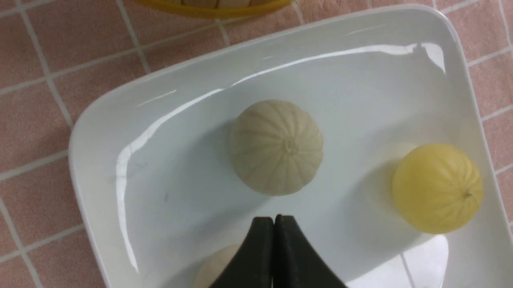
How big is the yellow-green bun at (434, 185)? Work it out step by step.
True size ≈ 5.1 cm
Edges: (404, 156), (469, 220)
Size in pixels = √((469 − 404)² + (220 − 156)²) = 91 px
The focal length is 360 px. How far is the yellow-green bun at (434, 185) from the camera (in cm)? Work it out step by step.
Depth = focal length × true size / size in pixels = 360 × 5.1 / 91 = 20.2 cm
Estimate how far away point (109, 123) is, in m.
0.184
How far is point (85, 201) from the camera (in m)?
0.178
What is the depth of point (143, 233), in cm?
20.0
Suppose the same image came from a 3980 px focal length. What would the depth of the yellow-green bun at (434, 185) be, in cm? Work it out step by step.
Depth = focal length × true size / size in pixels = 3980 × 5.1 / 91 = 223.1 cm
